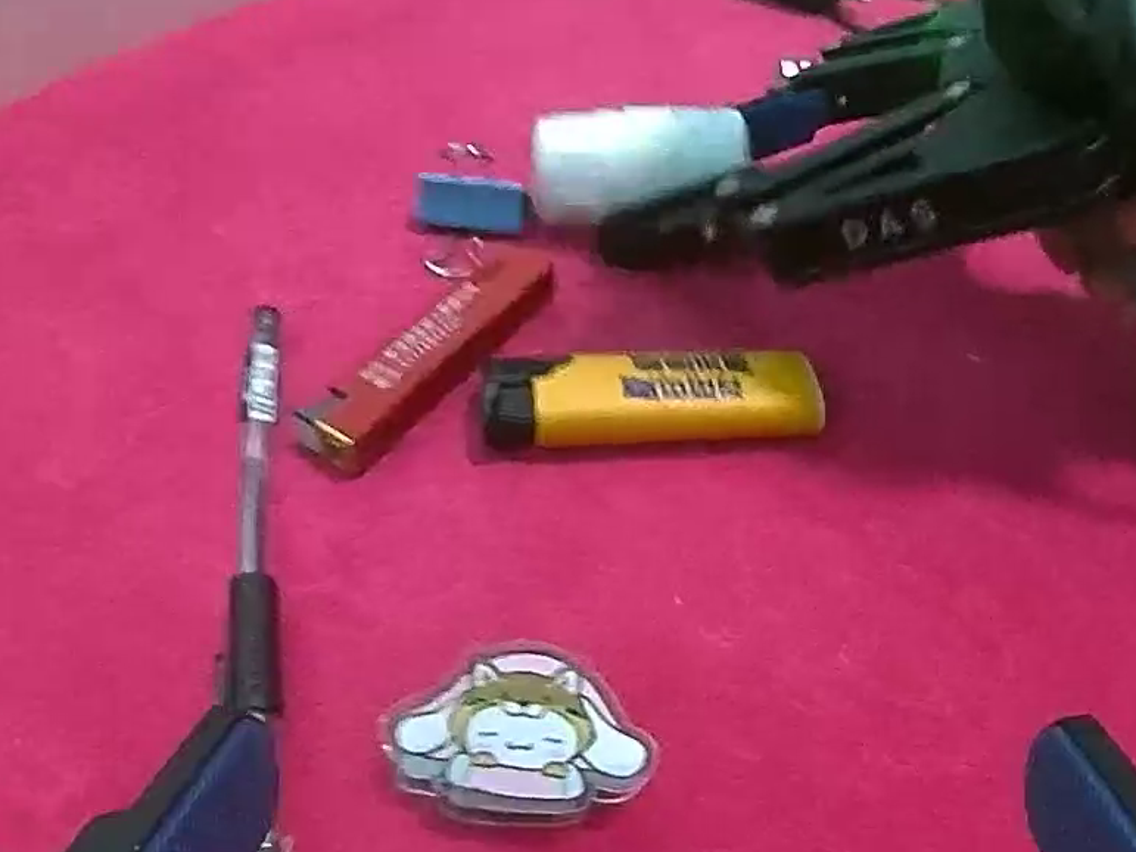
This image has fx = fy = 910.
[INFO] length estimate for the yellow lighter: 8 cm
